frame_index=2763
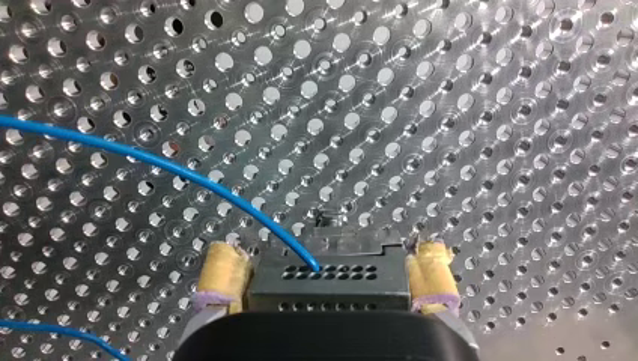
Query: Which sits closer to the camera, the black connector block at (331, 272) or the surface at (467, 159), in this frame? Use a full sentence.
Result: Out of the black connector block at (331, 272) and the surface at (467, 159), closest to the camera is the black connector block at (331, 272).
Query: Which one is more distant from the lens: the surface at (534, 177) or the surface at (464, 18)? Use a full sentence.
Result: Comparing how far the surface at (534, 177) and the surface at (464, 18) are from the camera, the farther is the surface at (534, 177).
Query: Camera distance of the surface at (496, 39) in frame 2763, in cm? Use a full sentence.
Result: Looking through the camera, the surface at (496, 39) in frame 2763 is about 22.3 cm away.
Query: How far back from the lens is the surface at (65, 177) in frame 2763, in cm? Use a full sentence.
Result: The surface at (65, 177) in frame 2763 is at a depth of 24.8 cm.
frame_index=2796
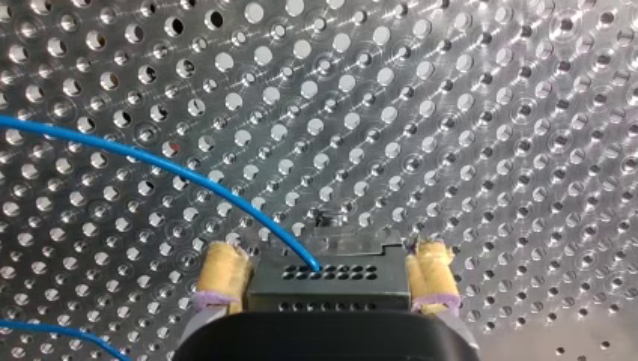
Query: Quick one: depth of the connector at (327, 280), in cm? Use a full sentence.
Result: The z-distance from the camera to the connector at (327, 280) is 10.0 cm.
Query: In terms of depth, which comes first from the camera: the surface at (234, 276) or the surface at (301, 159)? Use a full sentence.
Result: From the camera's viewpoint, the closer of the surface at (234, 276) and the surface at (301, 159) is the surface at (234, 276).
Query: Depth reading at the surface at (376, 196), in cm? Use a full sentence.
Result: The range from the camera to the surface at (376, 196) is 25.2 cm.
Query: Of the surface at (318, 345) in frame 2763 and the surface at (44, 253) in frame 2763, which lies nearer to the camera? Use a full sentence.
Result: Weighing the surface at (318, 345) in frame 2763 against the surface at (44, 253) in frame 2763 for camera distance, the nearer is the surface at (318, 345) in frame 2763.
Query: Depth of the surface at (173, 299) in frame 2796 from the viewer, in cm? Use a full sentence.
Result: The surface at (173, 299) in frame 2796 appears at a camera distance of 27.8 cm.
